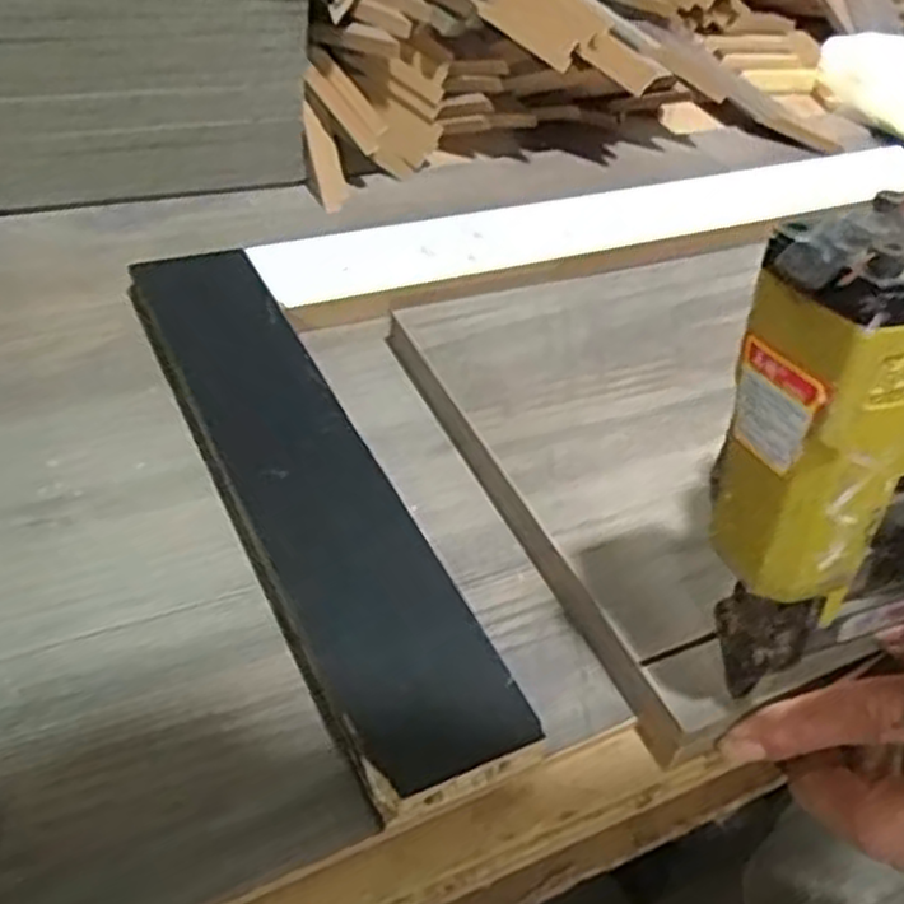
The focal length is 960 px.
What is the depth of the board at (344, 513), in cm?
36.4
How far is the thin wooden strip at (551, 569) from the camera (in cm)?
37.2
